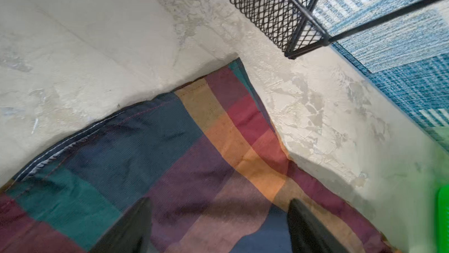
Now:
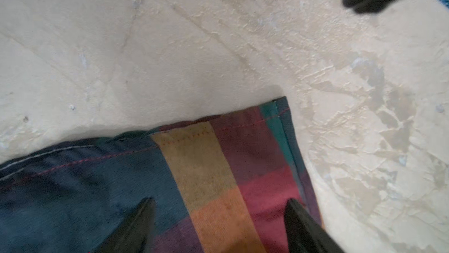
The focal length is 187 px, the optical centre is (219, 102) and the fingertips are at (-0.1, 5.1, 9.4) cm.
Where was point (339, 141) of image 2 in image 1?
[288, 120]
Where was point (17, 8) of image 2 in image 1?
[115, 41]
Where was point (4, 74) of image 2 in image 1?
[106, 79]
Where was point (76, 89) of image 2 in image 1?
[147, 89]
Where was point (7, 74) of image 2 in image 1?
[108, 79]
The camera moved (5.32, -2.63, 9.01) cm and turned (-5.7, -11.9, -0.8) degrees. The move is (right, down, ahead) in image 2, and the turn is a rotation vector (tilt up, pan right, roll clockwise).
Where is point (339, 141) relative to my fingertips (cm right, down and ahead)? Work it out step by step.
Match in image 1: (288, 120)
Lens distortion: small
Without the rotation = (288, 120) rotated by (5.7, 11.9, 0.8) degrees = (336, 104)
Disparity in y = 104 - 141 = -37 px
Pixels from centre = 104 - 102 = 2 px
Depth = (focal length · move down - pixels from centre · move ahead) / disparity = (187 · (-2.63) - 2 · 9.01) / (-37) = (-491.81 - 18.02) / (-37) = -509.83 / (-37) = 13.8 cm
Right of the camera ≈ 8.9 cm
Down from the camera ≈ 2.7 cm
Offset = (right, down, depth) - fingertips = (8.9, 2.7, 13.8) - (-0.1, 5.1, 9.4) = (9.0, -2.4, 4.4) cm
Between the fingers? no
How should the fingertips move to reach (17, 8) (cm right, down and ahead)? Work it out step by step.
Match in image 1: (115, 41)
Lens distortion: small
Without the rotation = (115, 41) rotated by (5.7, 11.9, 0.8) degrees = (159, 25)
Disparity in x = 159 - 17 = 142 px
Pixels from centre = 159 - 219 = -60 px
Depth = (focal length · move right - pixels from centre · move ahead) / disparity = (187 · 5.32 - (-60) · 9.01) / 142 = (994.84 - (-540.6)) / 142 = 1535.44 / 142 = 10.8 cm
Right of the camera ≈ -11.7 cm
Down from the camera ≈ -5.1 cm
Offset = (right, down, depth) - fingertips = (-11.7, -5.1, 10.8) - (-0.1, 5.1, 9.4) = (-11.6, -10.2, 1.4) cm
Between the fingers? no
